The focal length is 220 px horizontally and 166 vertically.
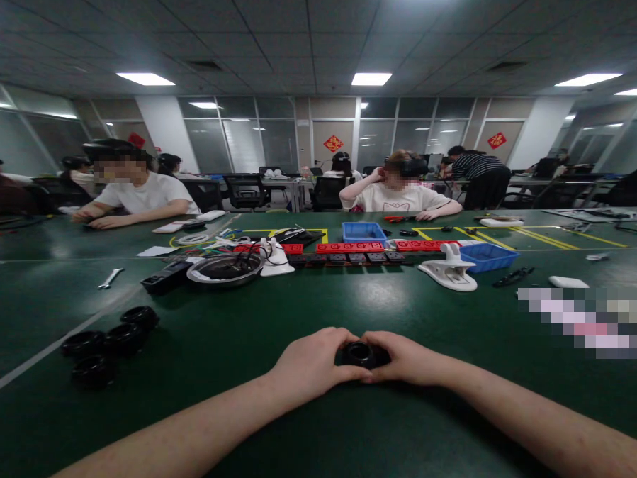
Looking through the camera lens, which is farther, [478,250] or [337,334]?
[478,250]

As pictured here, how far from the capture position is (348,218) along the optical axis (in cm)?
124.2

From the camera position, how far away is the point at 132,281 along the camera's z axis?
0.555m

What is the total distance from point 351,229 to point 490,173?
320.6 cm

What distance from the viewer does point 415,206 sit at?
4.174ft

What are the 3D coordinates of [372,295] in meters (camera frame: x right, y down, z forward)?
(0.116, 0.161, 0.465)

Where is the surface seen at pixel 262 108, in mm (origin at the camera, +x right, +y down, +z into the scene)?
(-1195, -3751, 4875)

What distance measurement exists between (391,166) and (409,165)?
4.73 inches

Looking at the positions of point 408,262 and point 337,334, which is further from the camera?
point 408,262

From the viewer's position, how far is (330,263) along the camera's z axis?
0.586 meters

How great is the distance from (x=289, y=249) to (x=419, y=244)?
377 mm

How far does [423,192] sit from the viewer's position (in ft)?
4.070

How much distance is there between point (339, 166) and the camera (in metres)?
2.347

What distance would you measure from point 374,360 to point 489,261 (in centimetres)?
46.5

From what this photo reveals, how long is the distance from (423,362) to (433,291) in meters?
0.261

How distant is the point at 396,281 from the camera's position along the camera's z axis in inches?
20.37

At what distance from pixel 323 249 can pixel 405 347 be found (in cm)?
40.0

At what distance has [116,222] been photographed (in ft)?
3.315

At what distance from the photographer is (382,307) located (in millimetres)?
429

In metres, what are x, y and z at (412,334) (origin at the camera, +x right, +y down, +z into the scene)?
(0.158, 0.212, 0.361)
